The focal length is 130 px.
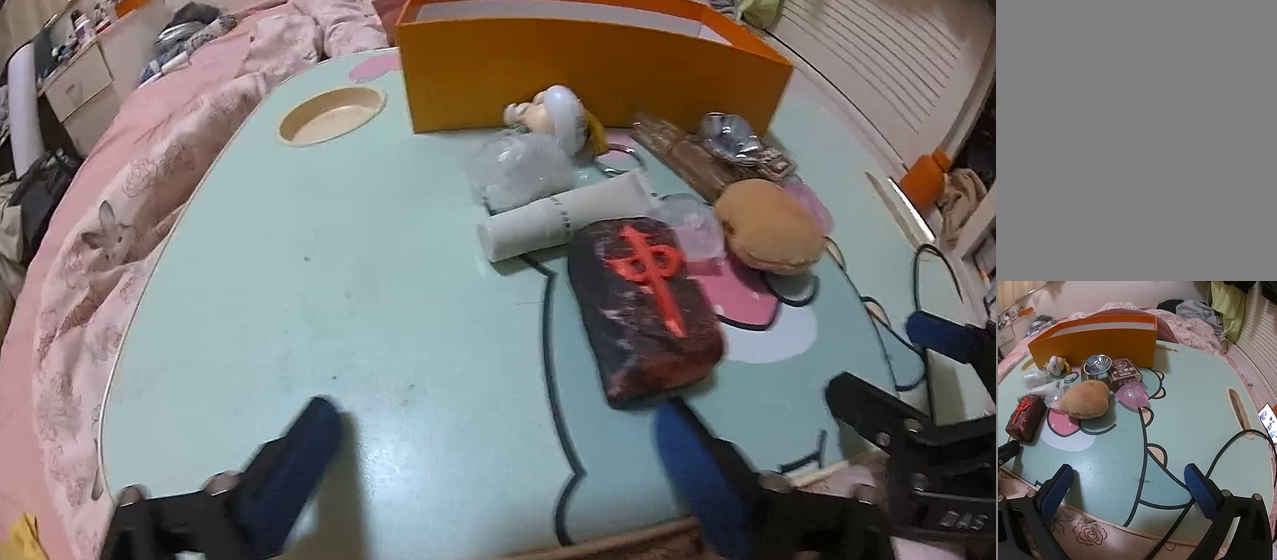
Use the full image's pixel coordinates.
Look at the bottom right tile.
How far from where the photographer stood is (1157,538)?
75mm

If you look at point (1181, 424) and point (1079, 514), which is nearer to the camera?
point (1079, 514)

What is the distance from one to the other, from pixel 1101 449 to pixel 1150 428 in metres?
0.054

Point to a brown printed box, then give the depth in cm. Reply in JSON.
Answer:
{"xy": [1125, 373], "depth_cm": 15.8}

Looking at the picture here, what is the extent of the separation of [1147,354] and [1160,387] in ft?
0.186

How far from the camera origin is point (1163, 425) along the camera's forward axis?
0.140 m

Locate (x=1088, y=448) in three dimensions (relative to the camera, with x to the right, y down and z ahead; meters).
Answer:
(-0.047, 0.027, 0.120)

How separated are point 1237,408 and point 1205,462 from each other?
0.434ft

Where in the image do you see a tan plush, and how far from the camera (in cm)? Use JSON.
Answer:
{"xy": [1086, 402], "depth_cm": 11.8}

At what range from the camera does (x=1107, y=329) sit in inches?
5.89

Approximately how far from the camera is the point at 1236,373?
0.776 ft

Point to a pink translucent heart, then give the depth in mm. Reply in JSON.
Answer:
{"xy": [1132, 394], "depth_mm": 147}

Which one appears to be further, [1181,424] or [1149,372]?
[1149,372]

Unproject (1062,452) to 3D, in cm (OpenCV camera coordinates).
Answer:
(-7.6, 3.1, 11.5)

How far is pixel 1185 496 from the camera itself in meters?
0.097

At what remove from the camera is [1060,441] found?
121mm

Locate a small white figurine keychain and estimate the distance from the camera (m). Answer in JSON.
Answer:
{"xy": [1055, 366], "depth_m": 0.167}

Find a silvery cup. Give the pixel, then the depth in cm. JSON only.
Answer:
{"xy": [1097, 364], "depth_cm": 14.8}

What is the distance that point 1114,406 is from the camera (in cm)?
15.2

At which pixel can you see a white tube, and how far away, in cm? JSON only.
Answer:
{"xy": [1047, 388], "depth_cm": 15.2}

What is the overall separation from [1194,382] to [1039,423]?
0.229m

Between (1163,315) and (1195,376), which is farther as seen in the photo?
(1163,315)

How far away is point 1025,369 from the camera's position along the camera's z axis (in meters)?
0.218
